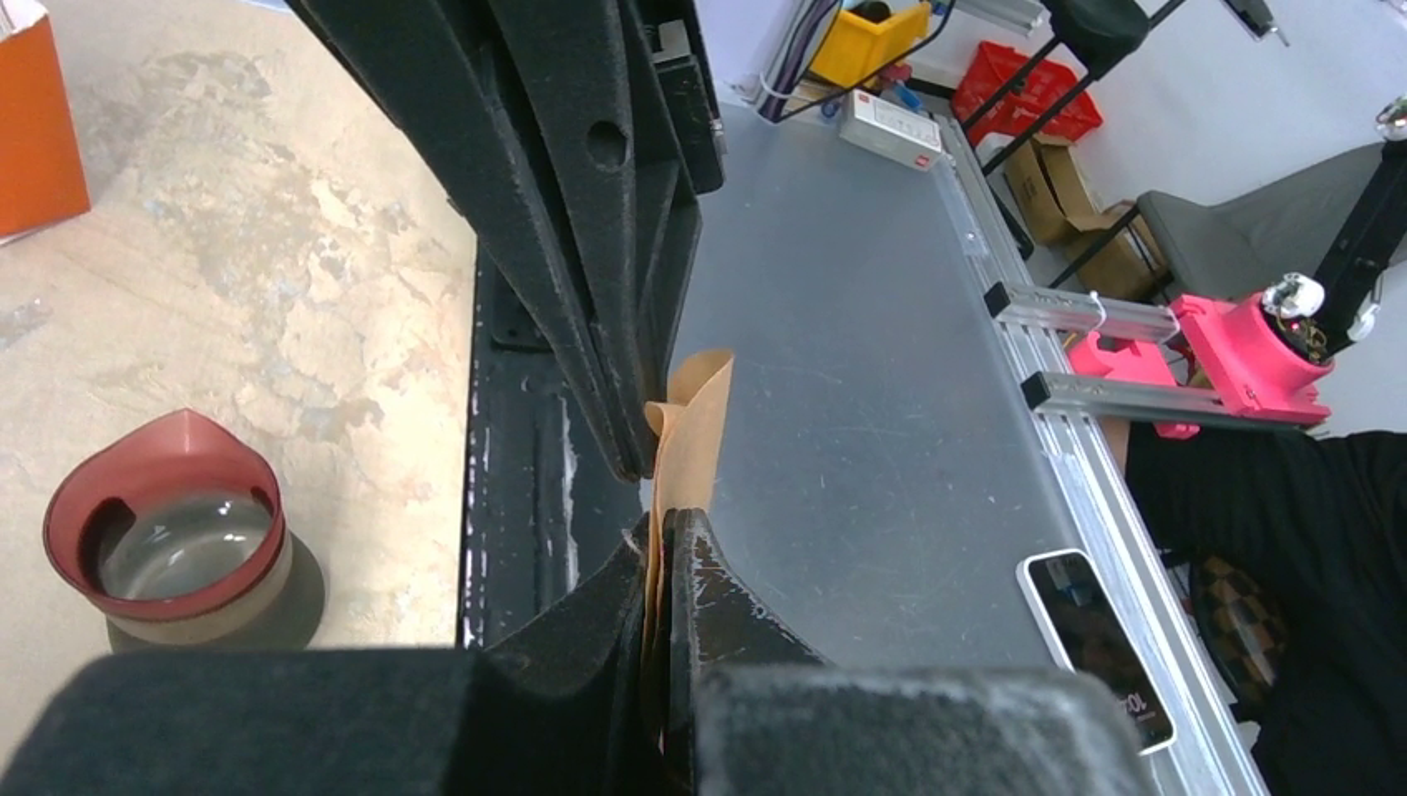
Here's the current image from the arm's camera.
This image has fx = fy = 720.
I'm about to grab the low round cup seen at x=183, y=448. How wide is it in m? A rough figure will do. 0.09
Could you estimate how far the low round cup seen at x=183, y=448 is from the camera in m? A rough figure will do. 0.29
